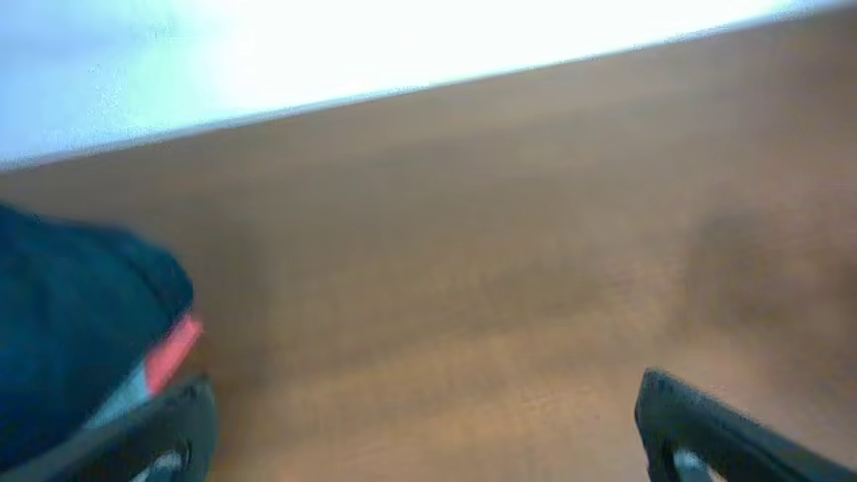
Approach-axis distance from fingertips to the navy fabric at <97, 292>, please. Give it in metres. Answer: Approx. 0.151 m.
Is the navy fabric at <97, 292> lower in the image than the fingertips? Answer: No.
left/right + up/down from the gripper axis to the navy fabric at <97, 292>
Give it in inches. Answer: 8.0 in to the left and 2.8 in down.
